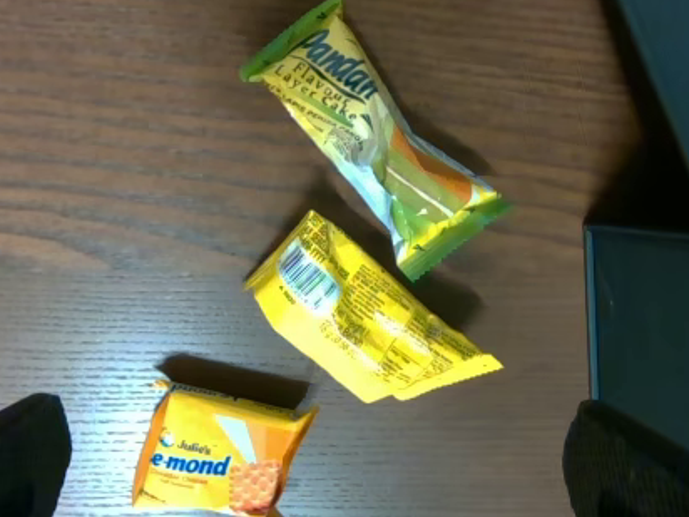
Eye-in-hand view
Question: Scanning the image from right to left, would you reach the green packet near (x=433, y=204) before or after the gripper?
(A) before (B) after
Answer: (A) before

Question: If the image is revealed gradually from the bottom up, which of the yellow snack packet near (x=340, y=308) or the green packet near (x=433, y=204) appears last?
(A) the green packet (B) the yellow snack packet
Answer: (A) the green packet

